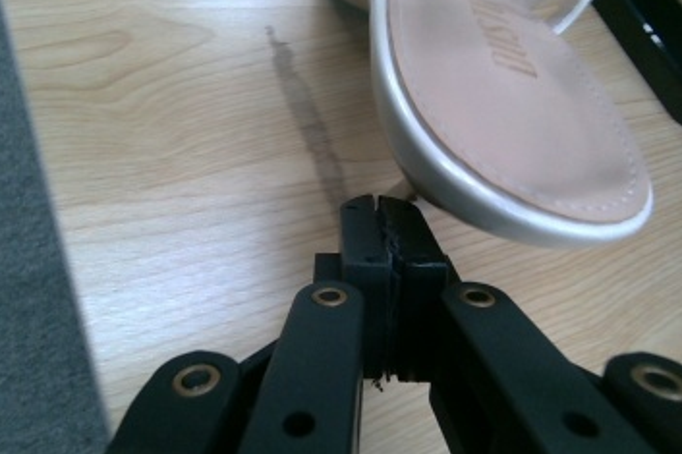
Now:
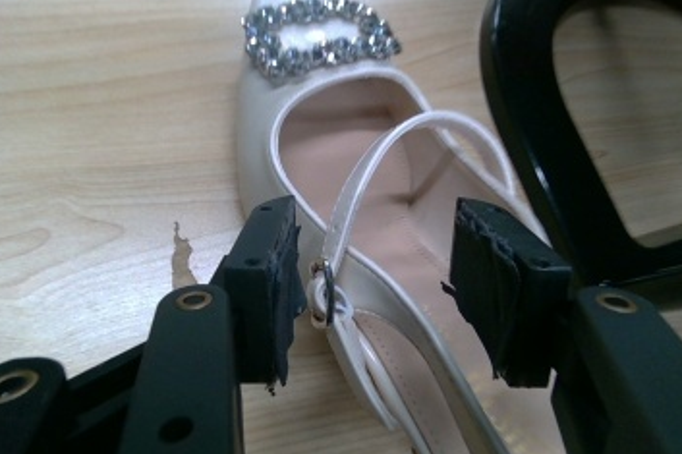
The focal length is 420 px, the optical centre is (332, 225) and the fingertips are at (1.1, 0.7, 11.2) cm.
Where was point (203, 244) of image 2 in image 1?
[303, 47]
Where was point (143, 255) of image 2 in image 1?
[242, 58]
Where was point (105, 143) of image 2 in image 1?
out of view
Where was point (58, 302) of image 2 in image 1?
[159, 105]
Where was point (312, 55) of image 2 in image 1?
out of view
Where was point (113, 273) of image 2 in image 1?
[213, 75]
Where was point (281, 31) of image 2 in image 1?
out of view
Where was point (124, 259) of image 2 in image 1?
[222, 62]
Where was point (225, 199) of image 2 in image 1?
[314, 6]
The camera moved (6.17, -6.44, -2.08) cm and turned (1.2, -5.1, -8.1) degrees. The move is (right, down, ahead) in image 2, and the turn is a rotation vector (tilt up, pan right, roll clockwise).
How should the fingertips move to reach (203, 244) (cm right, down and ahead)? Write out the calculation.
Same point in image 1: (303, 47)
Lens distortion: small
Corrected for the turn = (303, 47) rotated by (-1.2, 5.1, 8.1) degrees = (365, 58)
Shift in y = 58 - 244 = -186 px
Pixels from centre = 58 - 225 = -167 px
Depth = (focal length * move down - pixels from centre * move ahead) / shift = (420 * (-6.44) - (-167) * (-2.08)) / (-186) = (-2704.8 - 347.36) / (-186) = -3052.16 / (-186) = 16.4 cm
Right of the camera = (x - centre x) * depth / focal length = (203 - 332) * 16.4 / 420 = -5.0 cm
Down from the camera = (y - centre y) * depth / focal length = (244 - 225) * 16.4 / 420 = 0.7 cm
Offset = (right, down, depth) - fingertips = (-5.0, 0.7, 16.4) - (1.1, 0.7, 11.2) = (-6.1, 0.0, 5.2) cm
Between the fingers? no
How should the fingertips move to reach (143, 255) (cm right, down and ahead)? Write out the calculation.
Same point in image 1: (242, 58)
Lens distortion: small
Corrected for the turn = (242, 58) rotated by (-1.2, 5.1, 8.1) degrees = (304, 62)
Shift in y = 62 - 255 = -193 px
Pixels from centre = 62 - 225 = -163 px
Depth = (focal length * move down - pixels from centre * move ahead) / shift = (420 * (-6.44) - (-163) * (-2.08)) / (-193) = (-2704.8 - 339.04) / (-193) = -3043.84 / (-193) = 15.8 cm
Right of the camera = (x - centre x) * depth / focal length = (143 - 332) * 15.8 / 420 = -7.1 cm
Down from the camera = (y - centre y) * depth / focal length = (255 - 225) * 15.8 / 420 = 1.1 cm
Offset = (right, down, depth) - fingertips = (-7.1, 1.1, 15.8) - (1.1, 0.7, 11.2) = (-8.2, 0.4, 4.6) cm
Between the fingers? no
